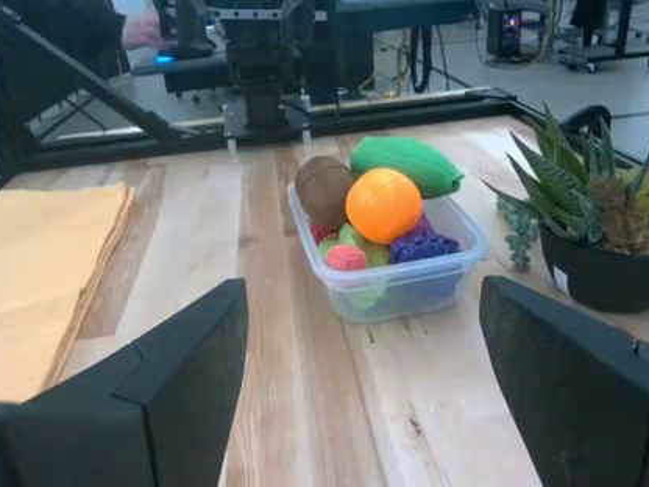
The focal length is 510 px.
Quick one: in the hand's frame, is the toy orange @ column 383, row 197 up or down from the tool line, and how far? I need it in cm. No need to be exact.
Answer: Down by 6 centimeters.
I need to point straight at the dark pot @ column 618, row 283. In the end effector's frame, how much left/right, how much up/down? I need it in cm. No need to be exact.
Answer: Right by 18 centimeters, down by 10 centimeters.
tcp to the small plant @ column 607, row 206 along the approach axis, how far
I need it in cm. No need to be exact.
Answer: 18 centimeters.
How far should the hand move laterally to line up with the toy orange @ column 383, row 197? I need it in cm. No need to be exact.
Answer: Right by 3 centimeters.
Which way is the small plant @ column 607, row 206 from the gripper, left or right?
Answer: Right.
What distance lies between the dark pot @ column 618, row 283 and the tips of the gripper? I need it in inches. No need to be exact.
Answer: 11 inches.
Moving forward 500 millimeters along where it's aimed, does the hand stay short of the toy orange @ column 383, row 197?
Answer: No.
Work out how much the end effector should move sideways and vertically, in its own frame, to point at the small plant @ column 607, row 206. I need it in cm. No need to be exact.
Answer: Right by 16 centimeters, down by 5 centimeters.
